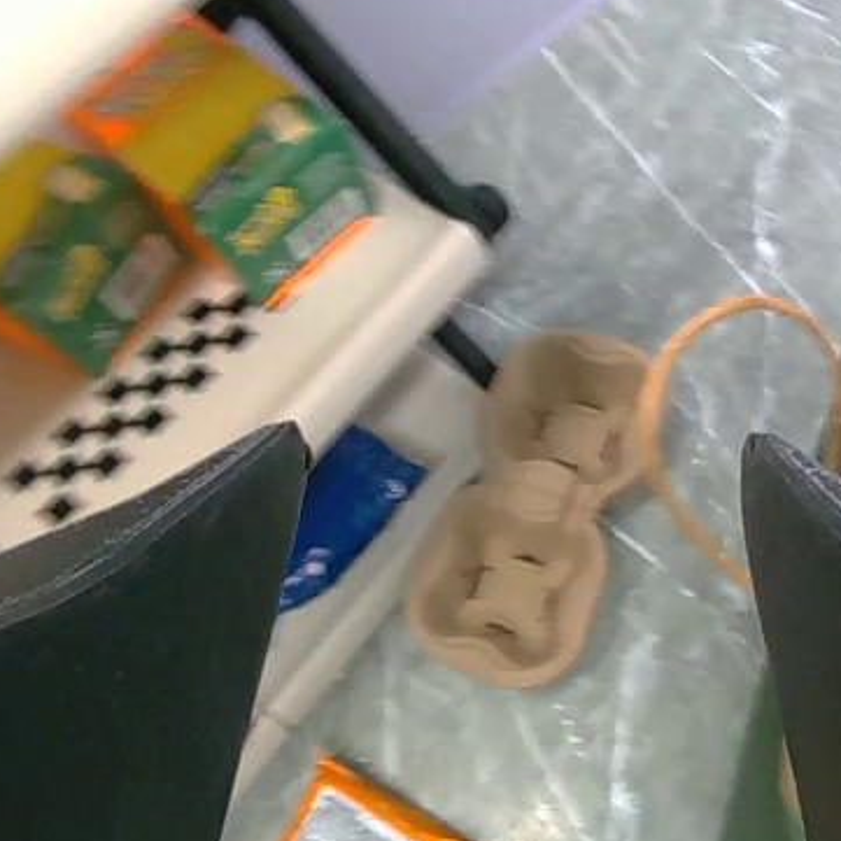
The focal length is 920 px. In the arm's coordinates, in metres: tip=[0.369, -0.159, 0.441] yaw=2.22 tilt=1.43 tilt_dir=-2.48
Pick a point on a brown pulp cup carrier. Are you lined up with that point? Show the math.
Brown pulp cup carrier: at (509, 578)
Where the gripper would land if lowered vertically: (620, 769)
Offset right in the picture ≈ -0.063 m
Offset up in the picture ≈ 0.103 m
Picture right, in the arm's axes = (cos(yaw), sin(yaw)) = (cos(2.22), sin(2.22)) = (-0.605, 0.797)
Picture up, in the arm's axes = (-sin(yaw), cos(yaw)) = (-0.797, -0.605)
Move = offset right × picture right + offset up × picture up = -0.063 × (-0.605, 0.797) + 0.103 × (-0.797, -0.605) = (-0.044, -0.113) m
Goal = tip + move = (0.369, -0.159) + (-0.044, -0.113) = (0.325, -0.272) m
Length of the move = √((-0.044)² + (-0.113)²) = 0.121 m
Lined up (within 0.02 m)? 0.121 ≥ 0.02, so no
